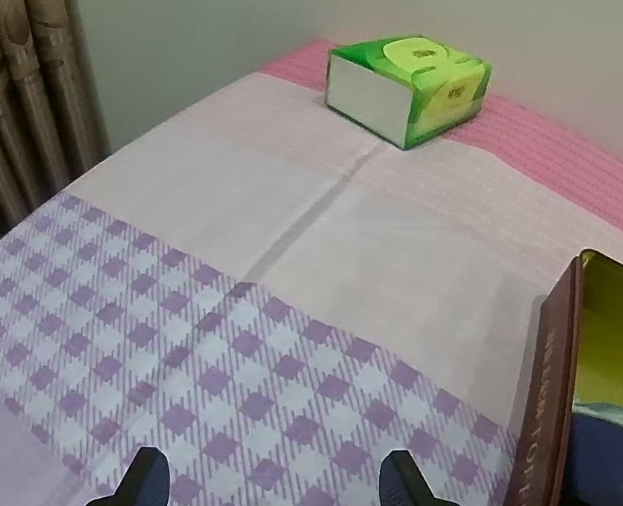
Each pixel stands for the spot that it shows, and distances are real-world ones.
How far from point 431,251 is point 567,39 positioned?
0.33 m

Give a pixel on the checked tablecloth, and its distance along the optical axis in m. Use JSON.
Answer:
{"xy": [137, 341], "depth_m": 0.225}

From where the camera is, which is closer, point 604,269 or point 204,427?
point 204,427

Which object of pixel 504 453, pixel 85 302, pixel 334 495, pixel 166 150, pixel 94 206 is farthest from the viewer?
pixel 166 150

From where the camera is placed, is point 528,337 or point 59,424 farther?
point 528,337

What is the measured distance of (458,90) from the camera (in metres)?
0.38

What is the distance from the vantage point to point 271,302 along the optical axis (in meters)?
0.25

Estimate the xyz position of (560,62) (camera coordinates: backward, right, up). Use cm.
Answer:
(-41.9, 27.3, 22.1)

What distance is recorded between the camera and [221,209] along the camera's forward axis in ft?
0.99

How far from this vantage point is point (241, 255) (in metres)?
0.27

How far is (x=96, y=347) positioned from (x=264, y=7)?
531mm

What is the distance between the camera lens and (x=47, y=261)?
26.0 cm

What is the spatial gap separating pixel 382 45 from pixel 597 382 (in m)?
0.32

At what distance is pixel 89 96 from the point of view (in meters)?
0.87

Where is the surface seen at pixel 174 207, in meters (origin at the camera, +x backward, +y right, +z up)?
(-0.301, -0.092, 0.033)

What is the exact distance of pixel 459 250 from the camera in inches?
11.59

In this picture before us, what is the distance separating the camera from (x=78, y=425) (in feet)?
0.62

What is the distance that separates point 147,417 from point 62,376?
2.18 inches
